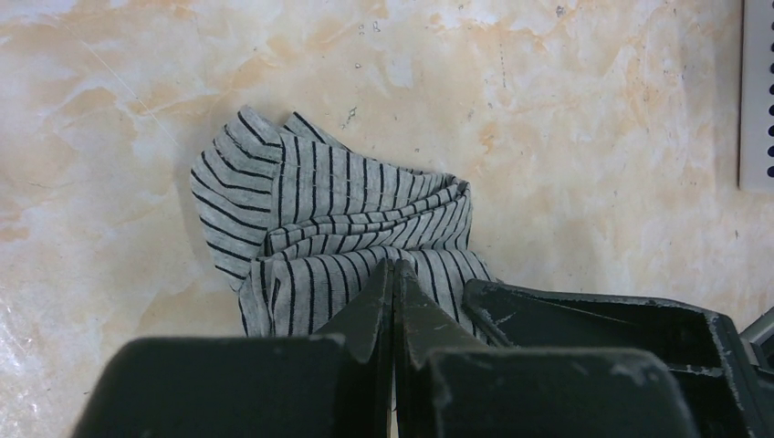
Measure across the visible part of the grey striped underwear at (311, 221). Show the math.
True span: about 11.1 cm
Opposite edges: (201, 221), (470, 222)
Apparent span = sqrt((470 - 201)^2 + (222 - 221)^2) = 269 px
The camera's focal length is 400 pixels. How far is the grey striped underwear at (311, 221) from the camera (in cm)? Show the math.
Depth = focal length * true span / apparent span = 400 * 11.1 / 269 = 16.5 cm
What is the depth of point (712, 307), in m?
0.304
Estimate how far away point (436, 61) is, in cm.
17.8
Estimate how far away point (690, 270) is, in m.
0.286
